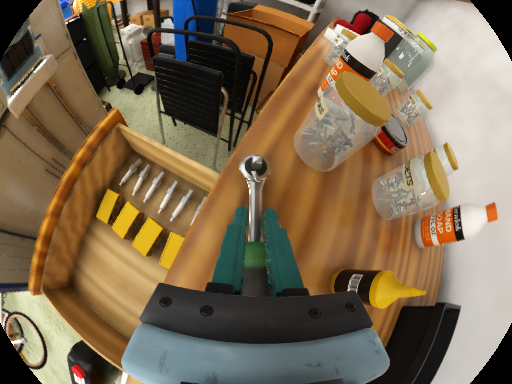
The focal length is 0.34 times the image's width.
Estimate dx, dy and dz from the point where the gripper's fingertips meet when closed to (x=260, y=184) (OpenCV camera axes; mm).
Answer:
(5, -31, 15)

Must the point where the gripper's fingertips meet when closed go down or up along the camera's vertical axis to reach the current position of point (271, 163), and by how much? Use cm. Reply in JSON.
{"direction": "up", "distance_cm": 6.0}

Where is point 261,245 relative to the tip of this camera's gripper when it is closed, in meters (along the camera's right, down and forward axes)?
(0.005, 0.027, -0.012)

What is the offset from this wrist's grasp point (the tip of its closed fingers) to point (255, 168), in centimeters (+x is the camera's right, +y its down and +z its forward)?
(0.0, -4.7, 1.3)

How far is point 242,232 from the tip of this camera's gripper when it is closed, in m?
0.049

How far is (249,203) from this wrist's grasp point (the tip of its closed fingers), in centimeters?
1.4

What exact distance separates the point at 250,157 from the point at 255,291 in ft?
0.445

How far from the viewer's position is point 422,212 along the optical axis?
283 mm

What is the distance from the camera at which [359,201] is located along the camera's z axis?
238 millimetres

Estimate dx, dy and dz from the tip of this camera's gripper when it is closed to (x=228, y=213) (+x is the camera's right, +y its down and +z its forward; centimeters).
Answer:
(-3.1, 0.1, 2.5)

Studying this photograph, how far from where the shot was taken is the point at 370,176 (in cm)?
26.2

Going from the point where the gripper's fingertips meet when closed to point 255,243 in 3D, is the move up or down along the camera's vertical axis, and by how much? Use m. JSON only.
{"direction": "down", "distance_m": 0.025}

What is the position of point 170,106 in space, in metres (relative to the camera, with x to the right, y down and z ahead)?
(-0.496, -0.496, 0.836)

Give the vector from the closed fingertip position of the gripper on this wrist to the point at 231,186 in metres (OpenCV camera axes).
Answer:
(-0.028, -0.029, 0.035)

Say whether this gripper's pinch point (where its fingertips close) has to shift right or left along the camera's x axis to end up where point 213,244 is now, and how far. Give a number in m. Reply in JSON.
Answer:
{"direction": "left", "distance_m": 0.046}

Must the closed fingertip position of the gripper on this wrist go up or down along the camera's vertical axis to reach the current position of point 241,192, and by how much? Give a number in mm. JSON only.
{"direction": "up", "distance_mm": 22}

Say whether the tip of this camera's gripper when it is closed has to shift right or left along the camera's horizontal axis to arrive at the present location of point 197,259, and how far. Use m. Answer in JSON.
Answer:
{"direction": "left", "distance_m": 0.062}

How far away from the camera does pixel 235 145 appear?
48.48 inches
